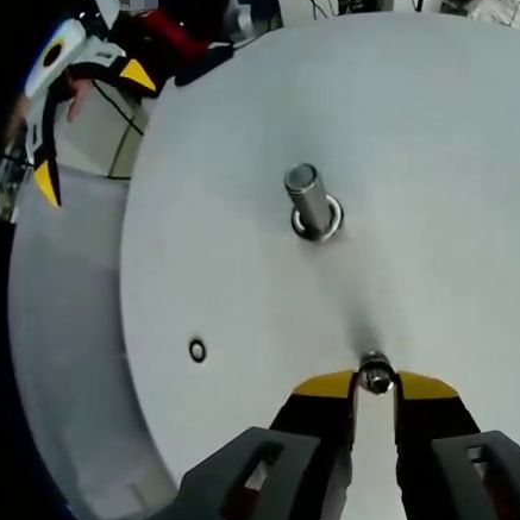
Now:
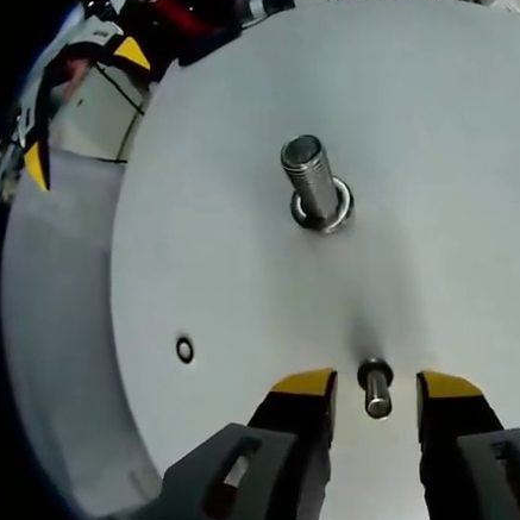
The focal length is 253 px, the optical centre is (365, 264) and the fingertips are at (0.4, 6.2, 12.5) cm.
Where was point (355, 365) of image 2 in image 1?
[357, 363]
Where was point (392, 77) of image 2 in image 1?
[375, 97]
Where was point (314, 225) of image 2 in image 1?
[311, 236]
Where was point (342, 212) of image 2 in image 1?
[334, 224]
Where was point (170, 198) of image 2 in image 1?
[176, 212]
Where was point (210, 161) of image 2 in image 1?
[212, 178]
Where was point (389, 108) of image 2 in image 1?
[373, 127]
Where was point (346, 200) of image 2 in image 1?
[338, 213]
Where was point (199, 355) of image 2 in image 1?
[211, 355]
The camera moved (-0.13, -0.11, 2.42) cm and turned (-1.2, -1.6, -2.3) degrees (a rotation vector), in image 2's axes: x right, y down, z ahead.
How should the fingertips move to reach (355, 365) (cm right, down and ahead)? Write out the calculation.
Same point in image 1: (357, 363)
Lens distortion: small
Corrected for the turn = (357, 363) rotated by (1.2, 1.6, 2.3) degrees = (360, 357)
Shift in y = 357 - 365 = -8 px, too small to triangulate
Depth: about 13.7 cm
Right of the camera: about -0.6 cm
Down from the camera: about 5.8 cm
Offset = (right, down, depth) - fingertips = (-0.6, 5.8, 13.7) - (0.4, 6.2, 12.5) = (-1.0, -0.4, 1.2) cm
Between the fingers? maybe
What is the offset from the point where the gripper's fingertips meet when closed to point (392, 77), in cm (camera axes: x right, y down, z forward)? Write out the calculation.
Same point in image 1: (375, 97)
Lens distortion: too large to triangulate
Depth: about 18.7 cm
Right of the camera: about 2.4 cm
Down from the camera: about -17.3 cm
Offset = (right, down, depth) - fingertips = (2.4, -17.3, 18.7) - (0.4, 6.2, 12.5) = (2.0, -23.5, 6.2) cm
Between the fingers? no
